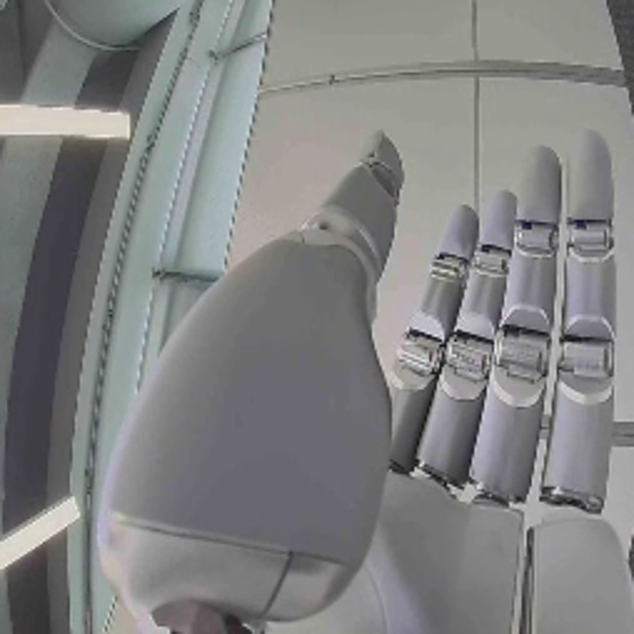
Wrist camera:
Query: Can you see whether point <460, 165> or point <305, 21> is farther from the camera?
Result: point <305, 21>
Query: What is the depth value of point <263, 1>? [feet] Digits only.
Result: 5.7
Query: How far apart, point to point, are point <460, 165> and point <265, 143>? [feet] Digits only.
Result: 2.5
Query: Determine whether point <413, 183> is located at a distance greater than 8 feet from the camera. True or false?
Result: false
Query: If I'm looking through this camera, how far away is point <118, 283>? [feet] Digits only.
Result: 5.5
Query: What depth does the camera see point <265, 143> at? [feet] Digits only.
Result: 4.2
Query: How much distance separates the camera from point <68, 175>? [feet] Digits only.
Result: 5.2
